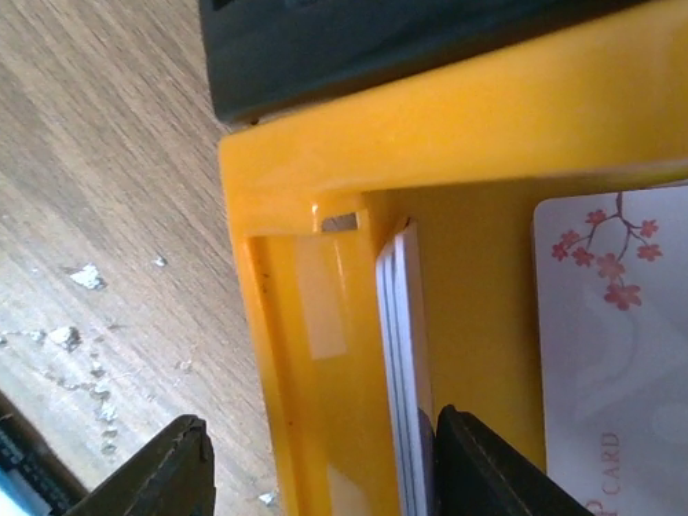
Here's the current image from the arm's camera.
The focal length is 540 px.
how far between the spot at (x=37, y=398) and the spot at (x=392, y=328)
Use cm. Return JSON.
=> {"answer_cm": 9.5}
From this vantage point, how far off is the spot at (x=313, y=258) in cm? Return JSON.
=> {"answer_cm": 7.2}
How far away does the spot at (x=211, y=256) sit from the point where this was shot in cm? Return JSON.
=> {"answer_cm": 11.5}
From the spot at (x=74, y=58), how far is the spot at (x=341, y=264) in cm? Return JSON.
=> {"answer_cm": 7.9}
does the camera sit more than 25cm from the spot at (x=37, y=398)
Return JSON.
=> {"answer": false}
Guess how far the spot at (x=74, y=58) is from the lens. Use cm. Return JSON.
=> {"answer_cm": 10.8}
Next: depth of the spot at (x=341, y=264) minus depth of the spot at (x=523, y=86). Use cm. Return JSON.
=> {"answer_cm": 2.6}
